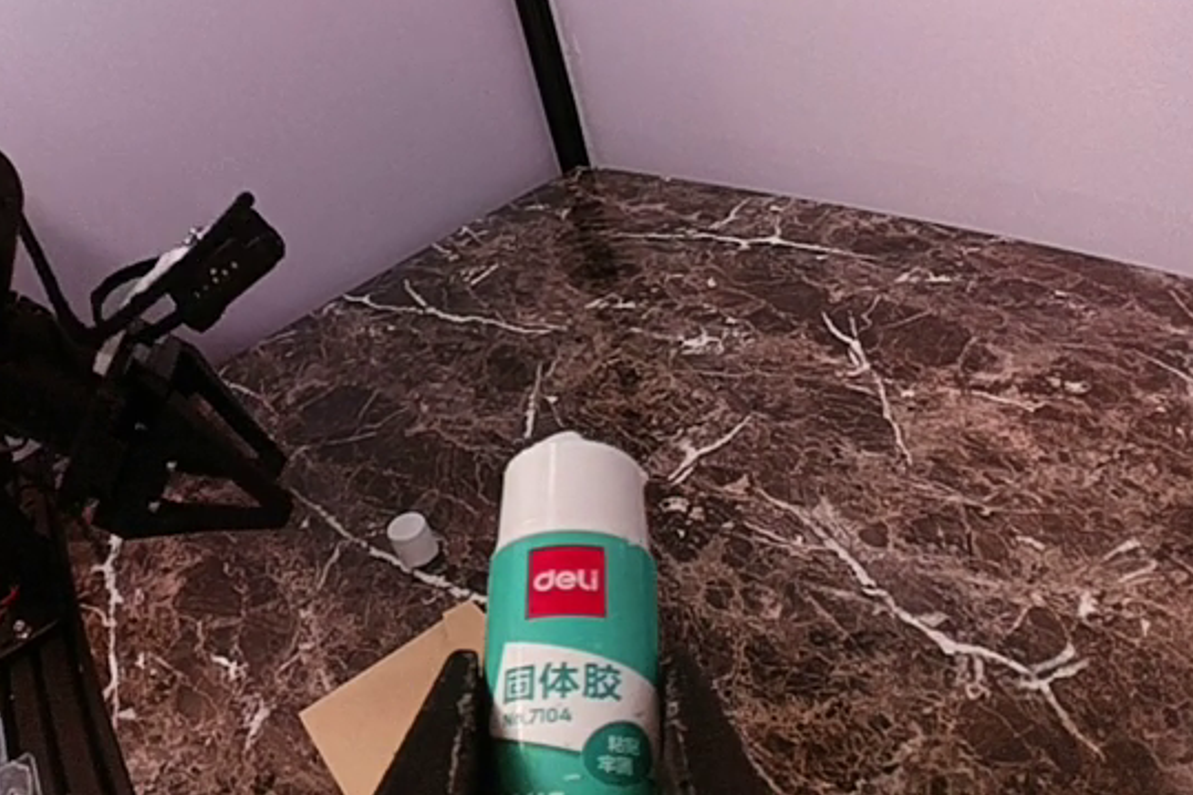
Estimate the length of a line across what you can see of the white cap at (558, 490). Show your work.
Actual size ~ 2.0 cm
Edge pixels: (503, 490), (642, 490)
Size in pixels = 642 - 503 = 139 px
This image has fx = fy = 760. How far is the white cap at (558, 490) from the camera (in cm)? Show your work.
Distance from the camera = focal length * actual size / size in pixels = 760 * 2.0 / 139 = 10.9 cm
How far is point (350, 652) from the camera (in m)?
0.358
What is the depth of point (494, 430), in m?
0.509
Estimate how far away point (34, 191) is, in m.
0.593
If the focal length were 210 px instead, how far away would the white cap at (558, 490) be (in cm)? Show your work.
Distance from the camera = focal length * actual size / size in pixels = 210 * 2.0 / 139 = 3.0 cm
